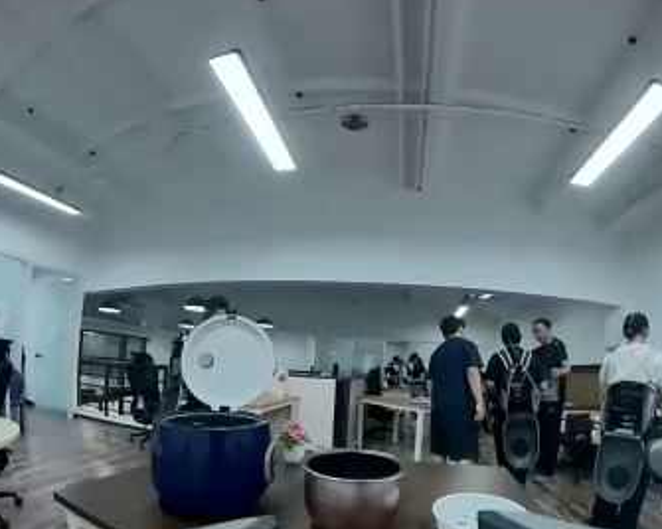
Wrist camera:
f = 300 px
Relative to the camera, pixel (496, 174) sits at a depth of 3.29 metres.
Along the camera's viewing axis, pixel (627, 289) is 2.73 metres out.
Looking at pixel (240, 103) and pixel (413, 302), the camera sits closer to pixel (240, 103).
Taking depth into account, pixel (240, 103) and pixel (496, 174) are 2.76 metres apart.
From the lens, pixel (623, 409) is about 1.34 metres away.
The camera sees pixel (388, 277) at a depth of 3.46 metres.
The camera is separated from pixel (396, 383) by 4.53 metres.
The real-world distance between pixel (388, 277) and pixel (627, 289) is approximately 3.08 metres.
